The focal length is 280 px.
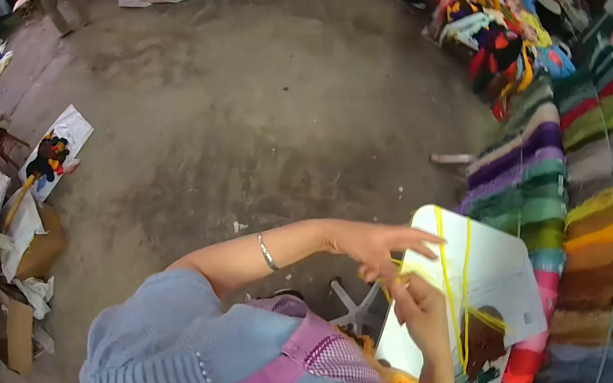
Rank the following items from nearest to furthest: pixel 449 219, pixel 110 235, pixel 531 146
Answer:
pixel 449 219 → pixel 531 146 → pixel 110 235

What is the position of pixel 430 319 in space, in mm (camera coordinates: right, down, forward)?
(161, 164, 309)

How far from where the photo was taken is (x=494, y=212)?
83.8cm

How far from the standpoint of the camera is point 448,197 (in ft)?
5.52

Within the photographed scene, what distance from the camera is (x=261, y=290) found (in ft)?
4.57

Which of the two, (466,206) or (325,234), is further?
(466,206)

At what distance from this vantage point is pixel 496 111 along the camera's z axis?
198.0 centimetres

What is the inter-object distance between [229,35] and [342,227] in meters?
2.25

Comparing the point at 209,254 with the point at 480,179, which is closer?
the point at 209,254

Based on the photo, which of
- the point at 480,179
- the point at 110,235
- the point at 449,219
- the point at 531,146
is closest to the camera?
the point at 449,219

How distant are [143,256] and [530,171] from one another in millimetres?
1868

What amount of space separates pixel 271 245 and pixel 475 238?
18.86 inches

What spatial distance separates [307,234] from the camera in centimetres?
38.1

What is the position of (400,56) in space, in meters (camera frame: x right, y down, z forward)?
(0.855, -1.208, 2.217)

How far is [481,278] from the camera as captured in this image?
1.766 ft

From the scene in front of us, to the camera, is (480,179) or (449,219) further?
(480,179)

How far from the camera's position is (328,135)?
5.914 feet

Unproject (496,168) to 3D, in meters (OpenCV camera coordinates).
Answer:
(0.792, -0.094, 0.971)

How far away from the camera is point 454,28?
1.42m

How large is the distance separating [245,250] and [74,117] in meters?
2.37

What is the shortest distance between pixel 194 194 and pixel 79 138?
1.18 meters

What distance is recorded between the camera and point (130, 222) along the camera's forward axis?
4.884ft

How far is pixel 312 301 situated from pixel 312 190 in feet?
2.09
